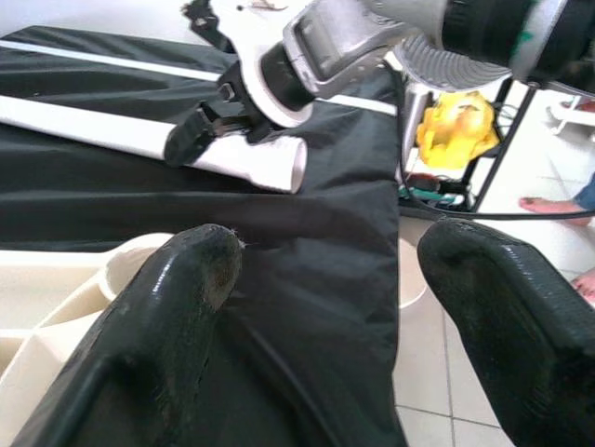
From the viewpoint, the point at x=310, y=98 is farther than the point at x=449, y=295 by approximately 16.5 cm.
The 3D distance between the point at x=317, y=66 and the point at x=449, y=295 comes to 18.7 cm.
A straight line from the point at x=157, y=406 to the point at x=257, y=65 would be 22.6 cm long.
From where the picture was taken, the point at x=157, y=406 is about 6.1 cm away.
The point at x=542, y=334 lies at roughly 5.9 cm from the camera.
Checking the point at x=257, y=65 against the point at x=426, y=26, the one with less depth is the point at x=426, y=26.
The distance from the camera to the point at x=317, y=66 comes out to 23.5 cm.
